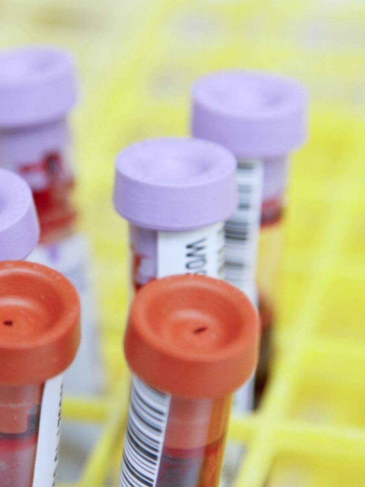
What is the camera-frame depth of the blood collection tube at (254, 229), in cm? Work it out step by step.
Edge pixels: (247, 70), (247, 413)
Actual size across the line of sight ≈ 4.8 cm
Size in pixels = 413 - 70 = 343 px
Focal length ≈ 2260 px
Distance from the camera = focal length × actual size / size in pixels = 2260 × 4.8 / 343 = 31.6 cm
